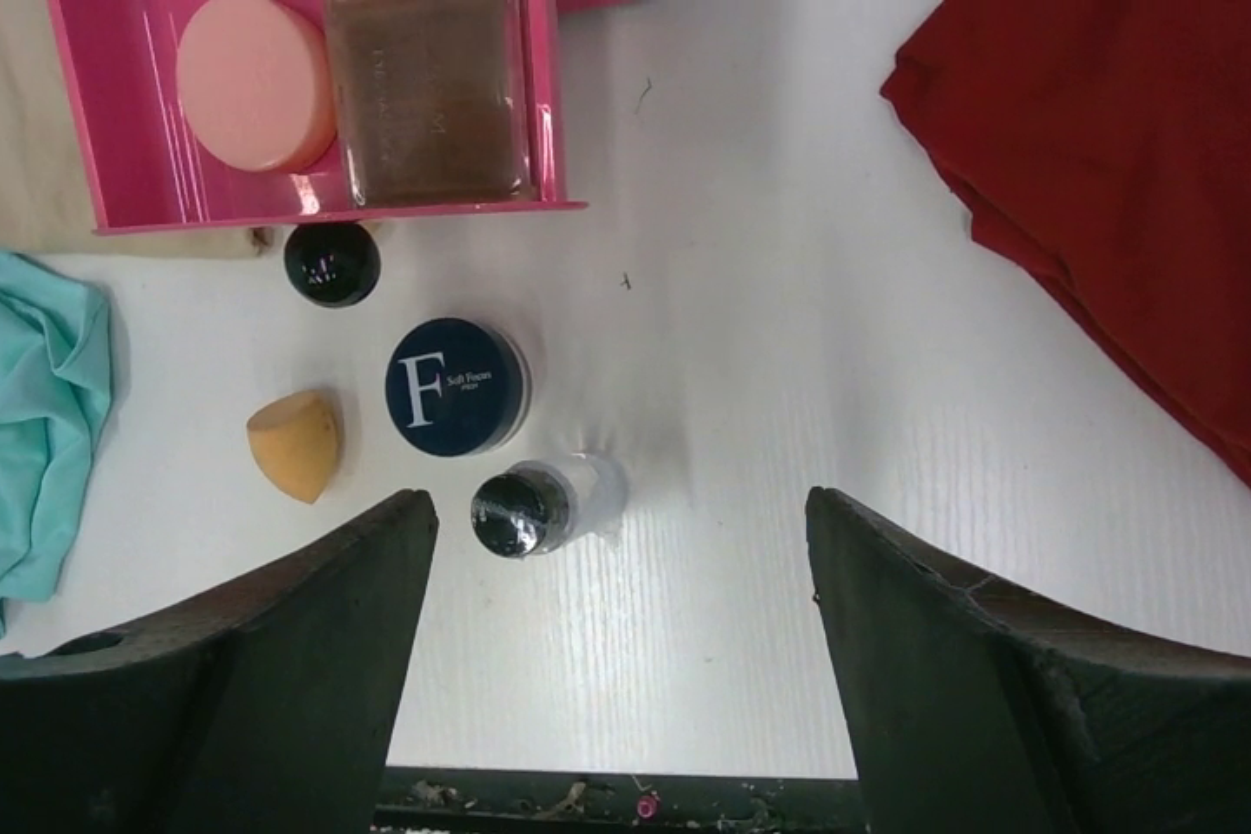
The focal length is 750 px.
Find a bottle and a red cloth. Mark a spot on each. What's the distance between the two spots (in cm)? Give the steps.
Bottle: pixel (551, 503), depth ≈ 26.2 cm
Red cloth: pixel (1133, 125), depth ≈ 26.4 cm
Difference in the image plane ≈ 24.6 cm
Depth difference = 26.4 − 26.2 = 0.2 cm
Distance = √(difference in the image plane² + depth difference²) = √(24.6² + 0.2²) = 24.6 cm
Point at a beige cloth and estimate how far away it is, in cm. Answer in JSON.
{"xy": [4, 183], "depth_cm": 42.3}
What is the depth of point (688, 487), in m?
0.333
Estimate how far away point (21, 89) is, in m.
0.419
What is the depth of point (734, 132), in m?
0.325
